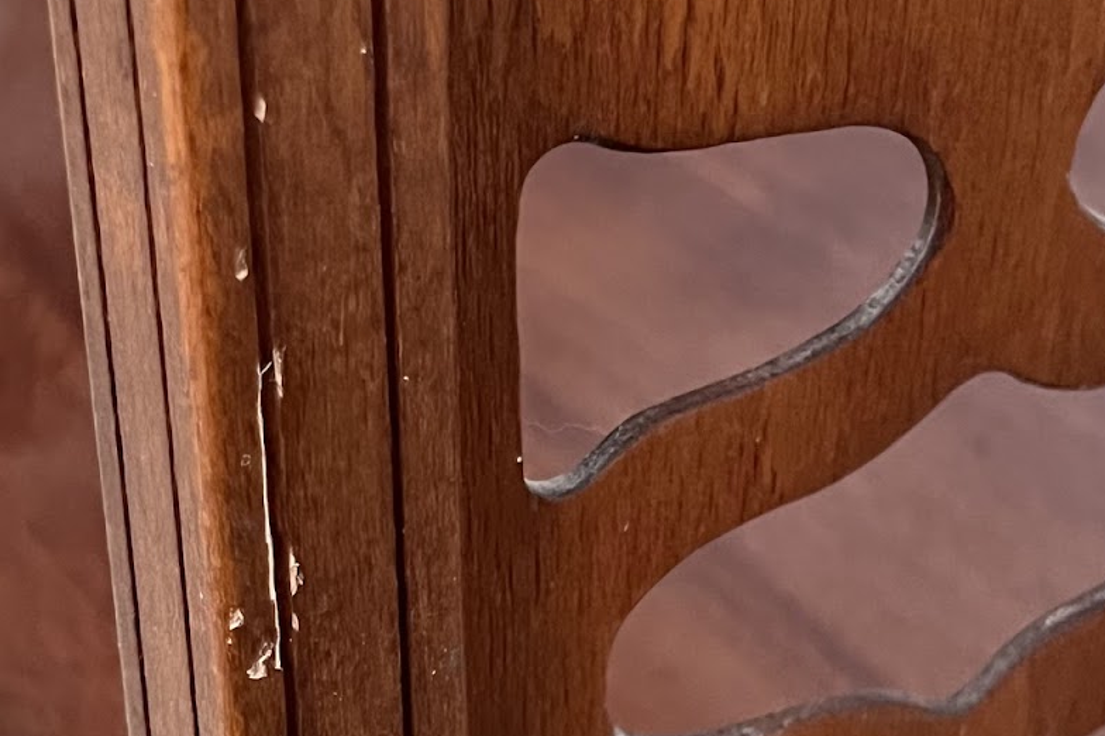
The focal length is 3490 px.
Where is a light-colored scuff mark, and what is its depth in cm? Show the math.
Pixel: (267, 515)
Edges: (264, 674), (274, 350)
Size in the image = sqrt((274 - 264)^2 + (674 - 350)^2) = 324 px
Real size: about 3.0 cm
Distance from the camera = focal length * real size / size in the image = 3490 * 3.0 / 324 = 32.3 cm
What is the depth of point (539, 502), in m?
0.346
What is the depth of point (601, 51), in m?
0.325
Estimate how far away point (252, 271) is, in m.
0.317
